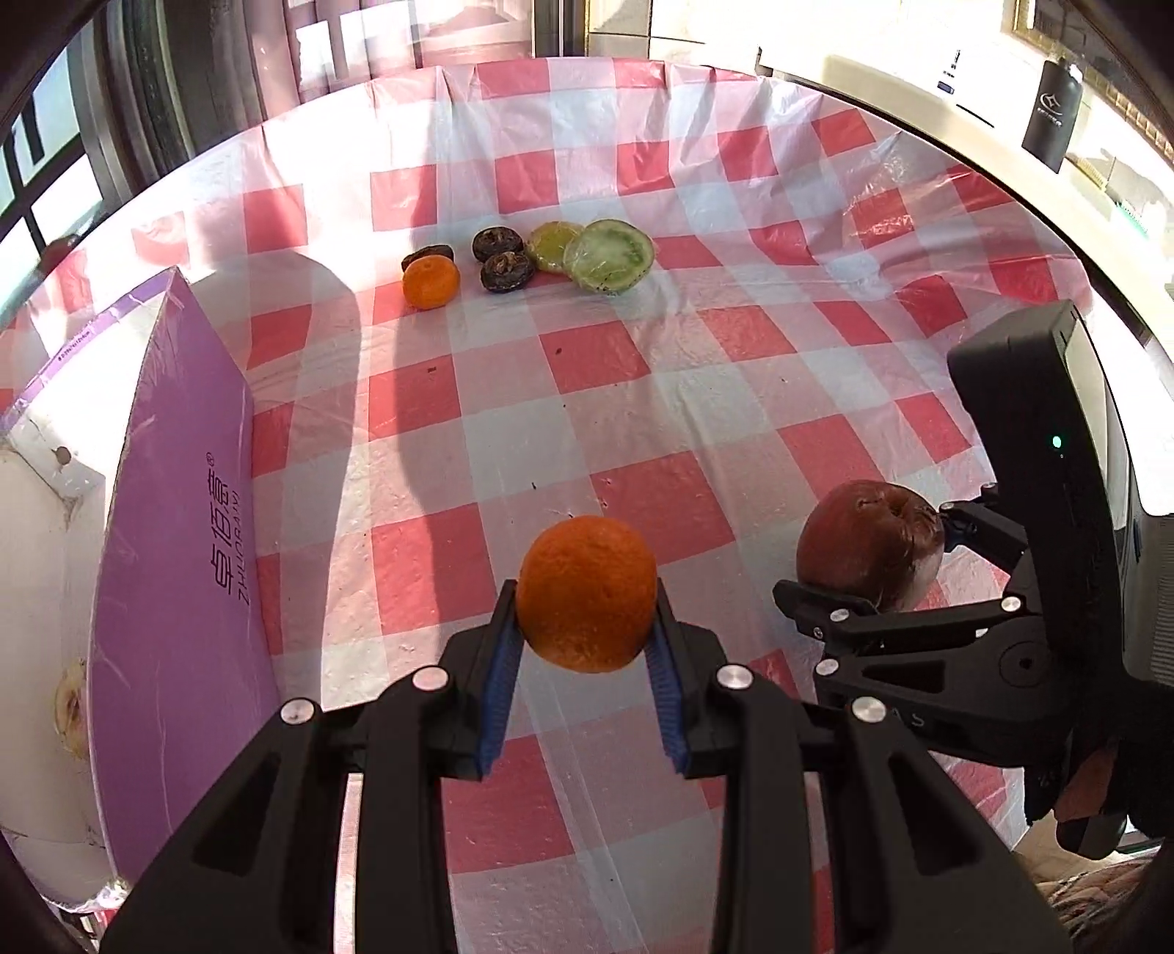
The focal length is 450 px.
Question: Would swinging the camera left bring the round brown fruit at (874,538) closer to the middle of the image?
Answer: no

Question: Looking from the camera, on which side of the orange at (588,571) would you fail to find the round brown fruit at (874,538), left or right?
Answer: left

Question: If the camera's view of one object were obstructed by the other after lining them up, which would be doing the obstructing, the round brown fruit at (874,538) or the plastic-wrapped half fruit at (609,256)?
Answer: the round brown fruit

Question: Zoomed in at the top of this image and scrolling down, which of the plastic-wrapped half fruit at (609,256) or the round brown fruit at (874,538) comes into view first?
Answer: the plastic-wrapped half fruit

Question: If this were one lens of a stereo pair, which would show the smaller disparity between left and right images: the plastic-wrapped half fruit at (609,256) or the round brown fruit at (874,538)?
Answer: the plastic-wrapped half fruit

